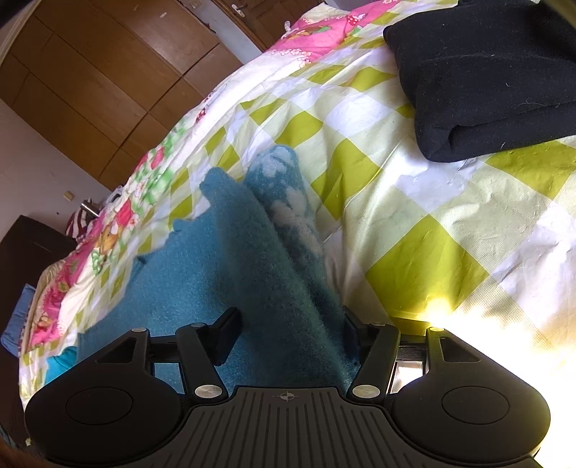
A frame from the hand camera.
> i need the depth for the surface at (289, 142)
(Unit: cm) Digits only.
27.2
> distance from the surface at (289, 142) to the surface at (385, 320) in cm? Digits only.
21.7
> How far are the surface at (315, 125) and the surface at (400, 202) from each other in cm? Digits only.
15.0
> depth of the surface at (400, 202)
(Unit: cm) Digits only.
15.5
